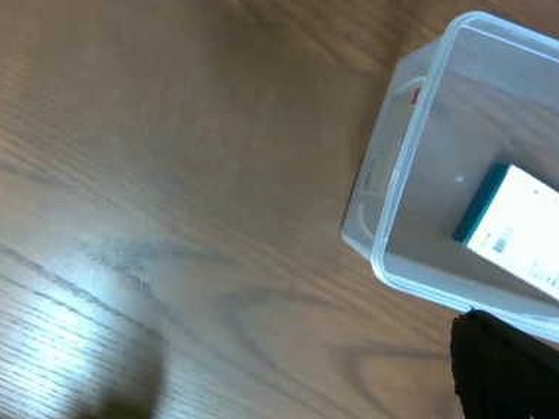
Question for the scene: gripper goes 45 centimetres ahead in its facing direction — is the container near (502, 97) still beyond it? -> No
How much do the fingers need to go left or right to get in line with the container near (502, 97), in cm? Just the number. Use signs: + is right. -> +23.9
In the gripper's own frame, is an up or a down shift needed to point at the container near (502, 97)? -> down
